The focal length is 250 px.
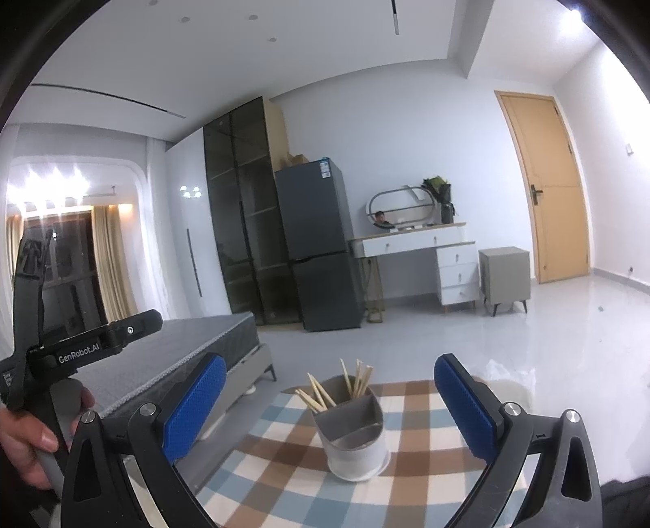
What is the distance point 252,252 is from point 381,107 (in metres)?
1.938

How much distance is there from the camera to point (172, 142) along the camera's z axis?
7.711 ft

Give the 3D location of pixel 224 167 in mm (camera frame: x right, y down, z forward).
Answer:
(-1053, -1134, 2135)

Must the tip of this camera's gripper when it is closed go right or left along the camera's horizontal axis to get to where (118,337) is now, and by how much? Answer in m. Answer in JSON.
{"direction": "left", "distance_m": 0.137}

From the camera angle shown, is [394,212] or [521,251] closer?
[521,251]

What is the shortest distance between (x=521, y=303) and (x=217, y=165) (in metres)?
3.117

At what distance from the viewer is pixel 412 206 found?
7.125ft

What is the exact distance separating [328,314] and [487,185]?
195.2cm

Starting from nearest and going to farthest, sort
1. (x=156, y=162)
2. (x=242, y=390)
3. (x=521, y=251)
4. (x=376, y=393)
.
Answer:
(x=376, y=393) → (x=242, y=390) → (x=521, y=251) → (x=156, y=162)

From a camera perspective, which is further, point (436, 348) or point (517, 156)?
point (517, 156)

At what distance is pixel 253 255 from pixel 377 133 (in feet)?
5.522

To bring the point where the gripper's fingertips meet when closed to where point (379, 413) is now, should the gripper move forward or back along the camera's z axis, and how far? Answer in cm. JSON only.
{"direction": "forward", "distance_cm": 23.7}

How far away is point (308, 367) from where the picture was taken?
1526mm

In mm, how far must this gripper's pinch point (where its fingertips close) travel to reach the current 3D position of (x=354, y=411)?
307

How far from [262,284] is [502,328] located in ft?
6.656

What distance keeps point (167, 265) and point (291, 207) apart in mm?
1646

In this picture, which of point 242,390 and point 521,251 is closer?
point 242,390

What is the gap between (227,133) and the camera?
205.0 centimetres

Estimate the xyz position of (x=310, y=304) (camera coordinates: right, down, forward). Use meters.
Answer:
(-0.170, 0.185, 2.085)

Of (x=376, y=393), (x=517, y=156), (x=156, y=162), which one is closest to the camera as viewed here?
(x=376, y=393)

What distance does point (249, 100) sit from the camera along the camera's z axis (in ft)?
6.775

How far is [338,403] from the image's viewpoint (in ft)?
1.317

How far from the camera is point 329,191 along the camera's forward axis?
185.1 cm

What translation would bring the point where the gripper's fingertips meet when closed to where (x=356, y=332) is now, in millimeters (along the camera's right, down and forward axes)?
(200, 363, 1820)

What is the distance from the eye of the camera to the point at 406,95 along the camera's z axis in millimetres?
1941

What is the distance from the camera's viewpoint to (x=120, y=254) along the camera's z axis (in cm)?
315.5

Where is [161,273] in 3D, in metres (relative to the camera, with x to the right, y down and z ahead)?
(-1.879, -0.097, 2.324)
